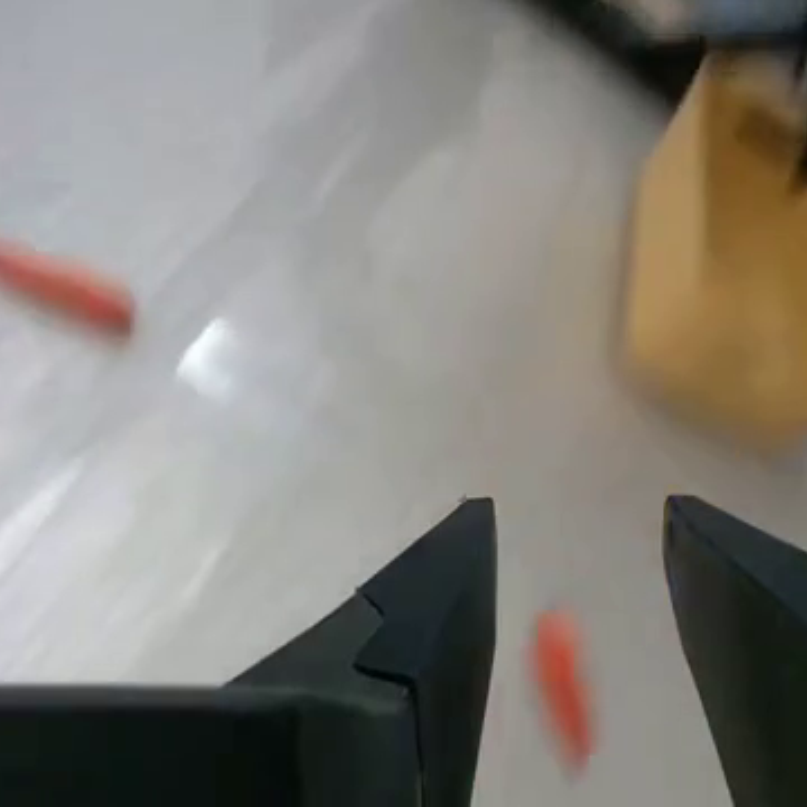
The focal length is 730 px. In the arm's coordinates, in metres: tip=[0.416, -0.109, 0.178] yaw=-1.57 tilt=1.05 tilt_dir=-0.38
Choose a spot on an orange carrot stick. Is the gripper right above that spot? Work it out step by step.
Orange carrot stick: pixel (57, 281)
Spot straight below the gripper: (252, 721)
Gap right in the picture ≈ -0.098 m
Gap up in the picture ≈ 0.136 m
Picture right, in the arm's axes = (cos(yaw), sin(yaw)) = (cos(-1.57), sin(-1.57)) = (0.001, -1.000)
Picture up, in the arm's axes = (-sin(yaw), cos(yaw)) = (1.000, 0.001)
Move = gap right × picture right + gap up × picture up = -0.098 × (0.001, -1.000) + 0.136 × (1.000, 0.001) = (0.136, 0.098) m
Target = tip + move = (0.416, -0.109) + (0.136, 0.098) = (0.552, -0.011) m
Distance to move = √(0.136² + 0.098²) = 0.168 m
Lined up (within 0.02 m)? 0.168 ≥ 0.02, so no
